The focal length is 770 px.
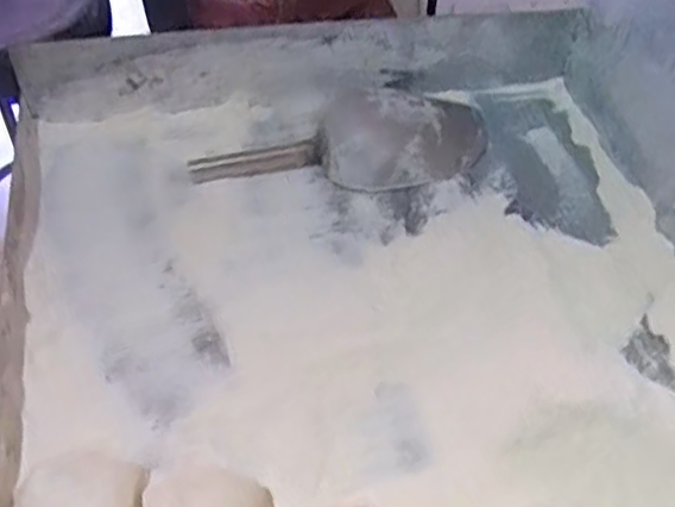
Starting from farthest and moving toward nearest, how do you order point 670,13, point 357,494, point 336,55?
point 336,55, point 670,13, point 357,494

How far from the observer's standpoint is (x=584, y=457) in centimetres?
58.0

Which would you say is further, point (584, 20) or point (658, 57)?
point (584, 20)

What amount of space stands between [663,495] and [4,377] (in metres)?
0.52

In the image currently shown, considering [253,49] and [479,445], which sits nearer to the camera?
[479,445]

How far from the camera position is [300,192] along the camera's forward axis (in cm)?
80.6

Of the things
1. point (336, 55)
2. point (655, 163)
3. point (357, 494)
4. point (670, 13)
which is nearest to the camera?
point (357, 494)

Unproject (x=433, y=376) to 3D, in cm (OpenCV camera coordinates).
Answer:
(8.1, 10.3, 64.9)

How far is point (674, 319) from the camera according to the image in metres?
0.72

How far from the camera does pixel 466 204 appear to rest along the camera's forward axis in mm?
801

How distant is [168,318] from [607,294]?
0.41m

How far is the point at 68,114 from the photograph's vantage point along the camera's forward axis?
83.9 centimetres

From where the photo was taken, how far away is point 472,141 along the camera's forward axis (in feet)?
2.81

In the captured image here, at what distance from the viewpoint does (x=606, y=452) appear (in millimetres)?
581

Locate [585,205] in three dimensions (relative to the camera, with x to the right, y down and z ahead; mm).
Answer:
(260, -51, 806)

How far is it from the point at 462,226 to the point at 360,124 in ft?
0.48

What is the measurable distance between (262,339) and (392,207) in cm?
21.3

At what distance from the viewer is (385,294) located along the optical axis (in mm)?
712

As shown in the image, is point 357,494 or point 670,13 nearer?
point 357,494

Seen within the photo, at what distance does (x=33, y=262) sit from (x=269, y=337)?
0.23m

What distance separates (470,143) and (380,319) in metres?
0.27

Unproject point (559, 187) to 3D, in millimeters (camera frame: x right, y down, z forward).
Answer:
(238, -71, 824)

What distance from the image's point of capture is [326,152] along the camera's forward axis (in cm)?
80.6
